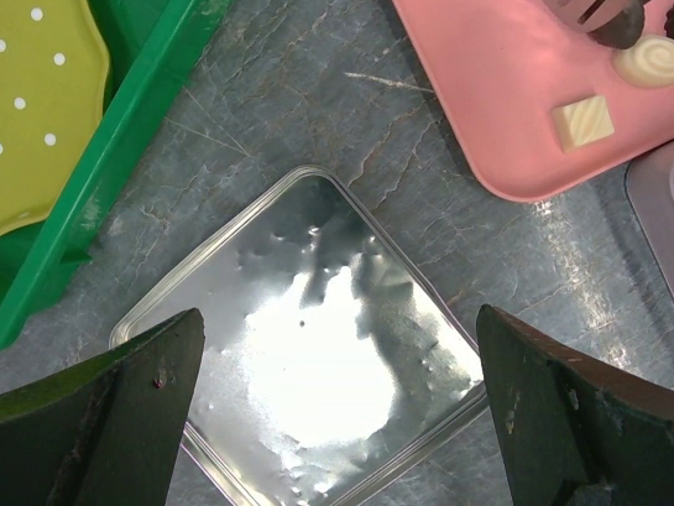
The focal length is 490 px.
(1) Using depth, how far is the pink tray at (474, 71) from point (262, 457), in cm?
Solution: Approximately 27.2 centimetres.
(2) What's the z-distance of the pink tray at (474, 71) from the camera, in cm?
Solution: Approximately 27.8 centimetres.
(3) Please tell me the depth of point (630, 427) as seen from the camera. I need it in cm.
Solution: Approximately 6.8 centimetres.
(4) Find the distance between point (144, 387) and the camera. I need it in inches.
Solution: Approximately 4.2 inches.
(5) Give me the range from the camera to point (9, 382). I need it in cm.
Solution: Approximately 32.8 centimetres.
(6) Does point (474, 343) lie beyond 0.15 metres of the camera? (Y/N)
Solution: Y.
